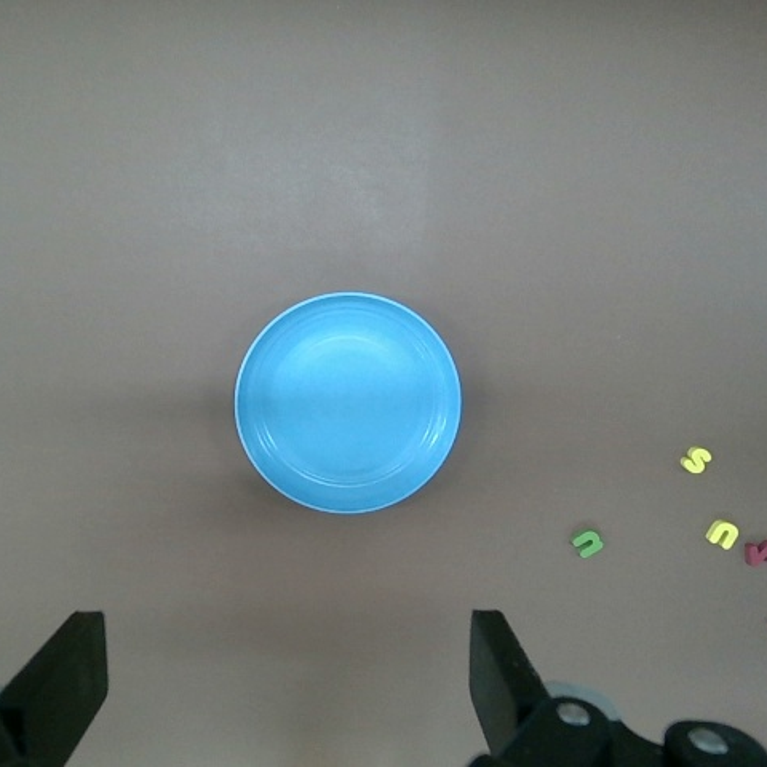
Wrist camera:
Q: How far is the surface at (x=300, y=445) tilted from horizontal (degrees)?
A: 4 degrees.
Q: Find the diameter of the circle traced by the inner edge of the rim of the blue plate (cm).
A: 18.5 cm.
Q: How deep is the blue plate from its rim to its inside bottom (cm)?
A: 1.9 cm.
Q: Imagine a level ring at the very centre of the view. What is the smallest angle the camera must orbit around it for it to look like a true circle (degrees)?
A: 11 degrees.
